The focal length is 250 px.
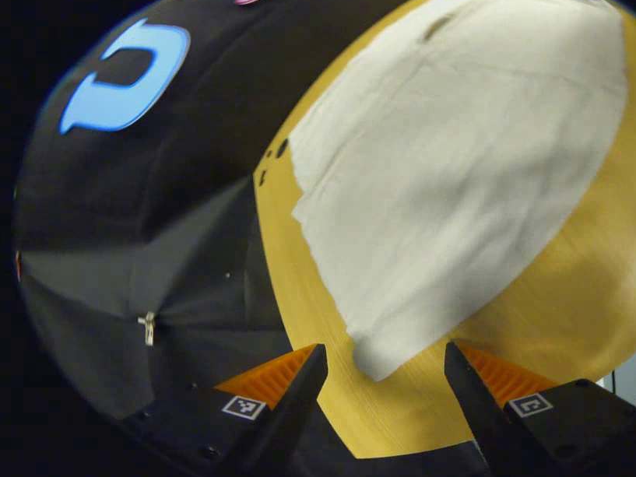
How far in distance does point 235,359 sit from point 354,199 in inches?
24.93

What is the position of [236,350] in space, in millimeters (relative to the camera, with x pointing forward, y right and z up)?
(636, -259, -359)

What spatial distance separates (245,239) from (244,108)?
428 mm

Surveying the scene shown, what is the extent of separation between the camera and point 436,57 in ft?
0.652

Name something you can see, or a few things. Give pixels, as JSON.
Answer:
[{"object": "small metal clip", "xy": [149, 328]}]

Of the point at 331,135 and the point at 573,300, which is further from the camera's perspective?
the point at 331,135

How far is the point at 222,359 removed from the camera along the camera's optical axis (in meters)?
0.600

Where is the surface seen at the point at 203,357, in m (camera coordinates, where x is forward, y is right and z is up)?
(0.581, -0.350, -0.368)

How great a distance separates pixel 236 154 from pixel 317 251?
19.10 inches

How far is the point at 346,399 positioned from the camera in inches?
8.34

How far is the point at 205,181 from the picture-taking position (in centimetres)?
63.5

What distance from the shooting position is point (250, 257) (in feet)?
2.534

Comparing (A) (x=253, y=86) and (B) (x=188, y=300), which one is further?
(B) (x=188, y=300)

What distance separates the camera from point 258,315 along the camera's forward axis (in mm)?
720

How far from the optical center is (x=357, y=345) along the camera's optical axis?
0.211 metres

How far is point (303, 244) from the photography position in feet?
1.131

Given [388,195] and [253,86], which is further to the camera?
[253,86]

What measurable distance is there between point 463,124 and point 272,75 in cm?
52.2
